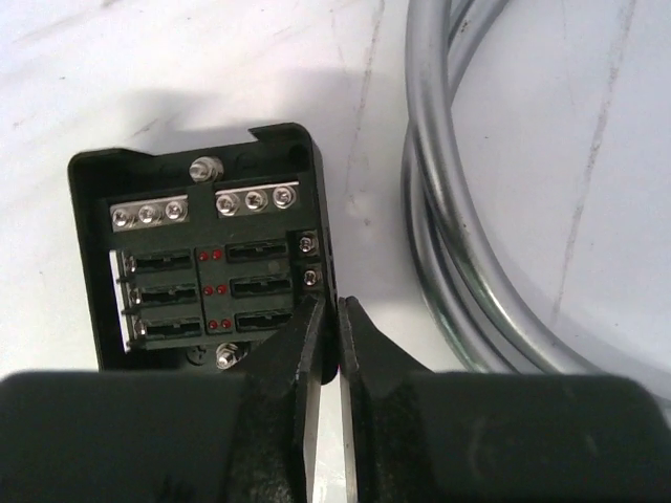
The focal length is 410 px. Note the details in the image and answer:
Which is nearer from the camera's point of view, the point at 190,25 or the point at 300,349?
the point at 300,349

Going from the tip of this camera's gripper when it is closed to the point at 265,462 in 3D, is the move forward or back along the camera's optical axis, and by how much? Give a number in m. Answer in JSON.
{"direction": "back", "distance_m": 0.096}

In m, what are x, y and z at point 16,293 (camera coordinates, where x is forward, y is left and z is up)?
(0.182, 0.144, -0.018)

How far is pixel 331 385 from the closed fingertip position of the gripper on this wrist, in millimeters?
45

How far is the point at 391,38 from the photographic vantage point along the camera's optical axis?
16.0 cm

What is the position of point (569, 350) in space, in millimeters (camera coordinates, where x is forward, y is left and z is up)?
(151, -86, -36)

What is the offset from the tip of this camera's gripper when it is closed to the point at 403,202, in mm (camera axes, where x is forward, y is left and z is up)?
(11, -31, 38)

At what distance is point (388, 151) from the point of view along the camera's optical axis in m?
0.164

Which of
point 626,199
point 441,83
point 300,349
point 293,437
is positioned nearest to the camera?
point 293,437

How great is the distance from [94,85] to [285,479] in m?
0.177

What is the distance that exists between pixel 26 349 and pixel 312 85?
172mm

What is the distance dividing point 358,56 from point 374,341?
11.7 cm

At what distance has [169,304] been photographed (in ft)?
0.490

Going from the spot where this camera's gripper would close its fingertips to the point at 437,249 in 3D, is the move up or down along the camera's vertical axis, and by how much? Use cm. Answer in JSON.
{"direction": "up", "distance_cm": 2.0}

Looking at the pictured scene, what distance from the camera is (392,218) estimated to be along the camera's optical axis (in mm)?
167

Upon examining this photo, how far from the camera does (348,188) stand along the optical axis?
0.167 meters

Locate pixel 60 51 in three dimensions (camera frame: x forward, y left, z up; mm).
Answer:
(170, 116, 85)

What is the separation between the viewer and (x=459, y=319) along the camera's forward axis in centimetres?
15.5

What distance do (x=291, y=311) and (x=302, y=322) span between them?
3.5 centimetres

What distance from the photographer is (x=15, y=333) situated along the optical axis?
18.3 centimetres

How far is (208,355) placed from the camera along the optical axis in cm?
15.8

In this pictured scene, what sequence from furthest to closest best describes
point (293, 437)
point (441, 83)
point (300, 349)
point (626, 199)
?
point (626, 199)
point (441, 83)
point (300, 349)
point (293, 437)

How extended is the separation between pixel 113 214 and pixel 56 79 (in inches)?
2.98

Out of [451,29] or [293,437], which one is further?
[451,29]

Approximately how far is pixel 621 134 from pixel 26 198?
0.806ft

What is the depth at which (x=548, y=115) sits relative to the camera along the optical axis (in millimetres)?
157

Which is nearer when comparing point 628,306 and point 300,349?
point 300,349
